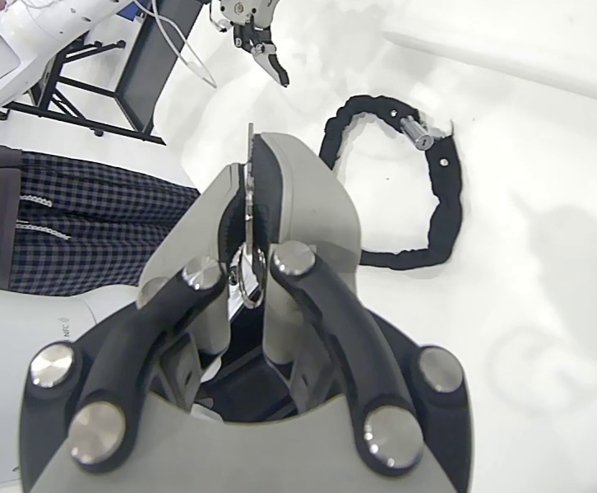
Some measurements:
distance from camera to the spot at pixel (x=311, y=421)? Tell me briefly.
About 6.9 cm.
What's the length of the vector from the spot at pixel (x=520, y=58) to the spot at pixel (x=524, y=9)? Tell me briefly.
roughly 5.4 cm
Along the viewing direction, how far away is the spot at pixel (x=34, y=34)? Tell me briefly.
Estimated at 40.3 cm.
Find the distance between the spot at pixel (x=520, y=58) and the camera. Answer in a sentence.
It's roughly 34.7 cm from the lens.
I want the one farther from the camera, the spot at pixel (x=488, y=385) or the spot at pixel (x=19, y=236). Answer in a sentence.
My answer is the spot at pixel (x=19, y=236).
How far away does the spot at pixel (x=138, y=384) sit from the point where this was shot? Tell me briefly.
6.9 cm.
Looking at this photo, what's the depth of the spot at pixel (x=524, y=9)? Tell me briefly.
Depth: 34.9 cm.
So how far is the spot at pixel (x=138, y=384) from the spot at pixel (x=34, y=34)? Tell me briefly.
51.9 cm
